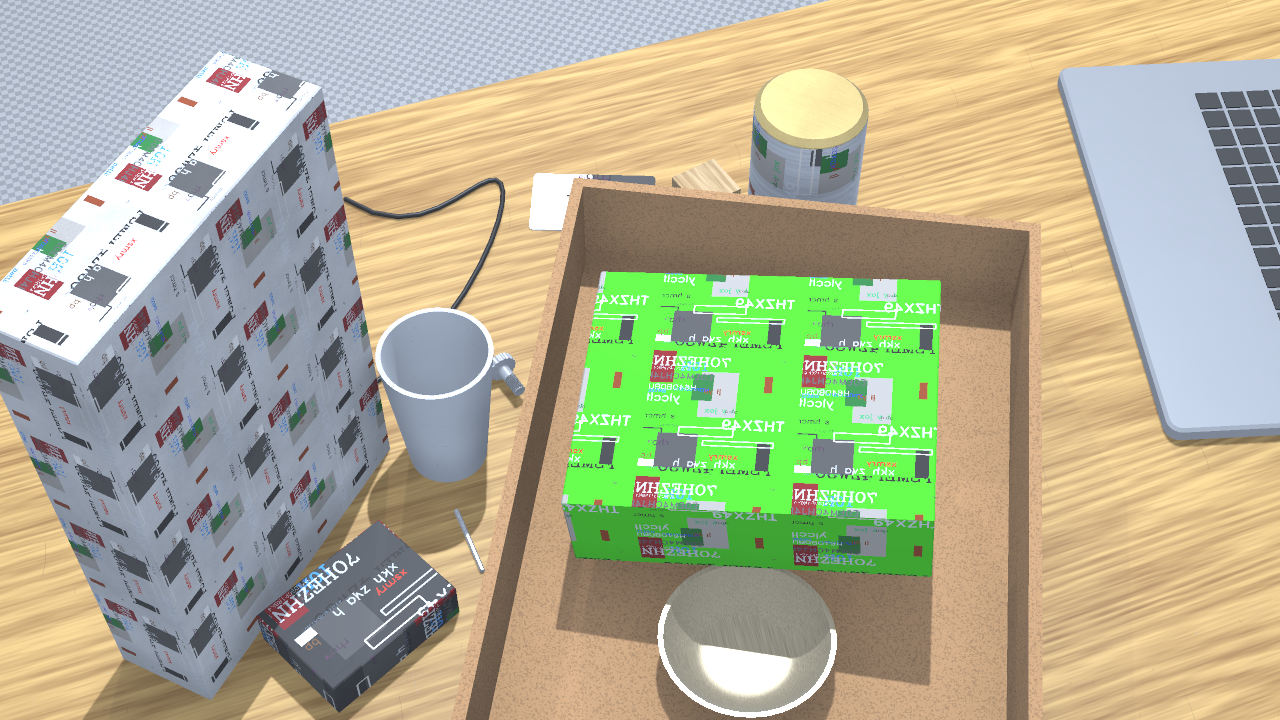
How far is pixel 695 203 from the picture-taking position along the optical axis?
1.14 m

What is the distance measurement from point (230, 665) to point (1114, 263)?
2.069 feet

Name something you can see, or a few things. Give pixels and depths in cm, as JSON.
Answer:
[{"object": "can", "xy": [808, 137], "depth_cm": 112.1}]

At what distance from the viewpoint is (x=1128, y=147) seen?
4.115 ft

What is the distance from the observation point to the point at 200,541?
0.92 meters

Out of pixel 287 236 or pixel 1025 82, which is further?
pixel 1025 82

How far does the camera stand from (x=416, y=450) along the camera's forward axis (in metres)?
1.07

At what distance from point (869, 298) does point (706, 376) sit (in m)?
0.11

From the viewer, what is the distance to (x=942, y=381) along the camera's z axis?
1.14 m

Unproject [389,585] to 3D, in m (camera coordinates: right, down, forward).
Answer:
(-0.143, 0.129, 1.011)

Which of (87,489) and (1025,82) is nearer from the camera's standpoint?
(87,489)

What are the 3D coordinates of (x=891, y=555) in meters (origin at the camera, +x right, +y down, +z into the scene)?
(0.140, 0.109, 0.986)

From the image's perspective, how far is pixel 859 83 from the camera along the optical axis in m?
1.31

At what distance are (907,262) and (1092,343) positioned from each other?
132mm

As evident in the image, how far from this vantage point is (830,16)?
4.463ft

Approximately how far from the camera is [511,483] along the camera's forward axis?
3.274 feet

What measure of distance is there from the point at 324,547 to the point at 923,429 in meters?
0.36
